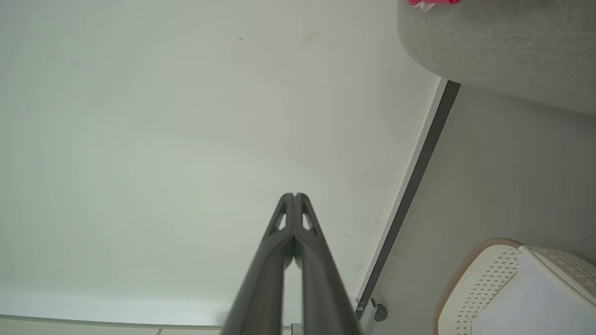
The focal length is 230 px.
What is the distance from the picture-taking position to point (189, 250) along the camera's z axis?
0.86 meters

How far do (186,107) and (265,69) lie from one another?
9.11 inches

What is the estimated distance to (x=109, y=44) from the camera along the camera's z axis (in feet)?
1.68

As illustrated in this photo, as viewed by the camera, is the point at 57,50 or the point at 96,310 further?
the point at 96,310

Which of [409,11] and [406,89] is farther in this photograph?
[406,89]

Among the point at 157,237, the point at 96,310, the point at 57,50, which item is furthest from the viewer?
the point at 96,310

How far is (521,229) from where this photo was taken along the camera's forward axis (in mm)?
435

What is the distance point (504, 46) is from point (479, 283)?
417 millimetres

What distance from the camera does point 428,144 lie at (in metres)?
0.67

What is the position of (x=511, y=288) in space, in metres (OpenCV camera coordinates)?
(0.399, 0.190, 0.399)

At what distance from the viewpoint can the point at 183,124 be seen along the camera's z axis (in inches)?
24.41

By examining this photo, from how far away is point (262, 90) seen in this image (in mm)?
585

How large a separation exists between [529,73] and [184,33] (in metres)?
0.62

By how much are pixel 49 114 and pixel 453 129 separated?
1.12 meters

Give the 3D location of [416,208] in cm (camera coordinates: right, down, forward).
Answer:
(41.3, 7.5, 77.3)

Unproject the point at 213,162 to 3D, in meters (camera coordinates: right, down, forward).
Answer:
(-0.252, -0.072, 0.683)

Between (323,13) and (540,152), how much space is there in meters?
0.53

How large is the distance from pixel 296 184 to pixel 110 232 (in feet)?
2.28

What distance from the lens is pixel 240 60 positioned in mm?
548

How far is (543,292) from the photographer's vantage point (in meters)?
0.34

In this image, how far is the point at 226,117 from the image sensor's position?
0.62 metres

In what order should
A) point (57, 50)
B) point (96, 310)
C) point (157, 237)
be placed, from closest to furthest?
1. point (57, 50)
2. point (157, 237)
3. point (96, 310)

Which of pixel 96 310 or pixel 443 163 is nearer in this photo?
pixel 443 163
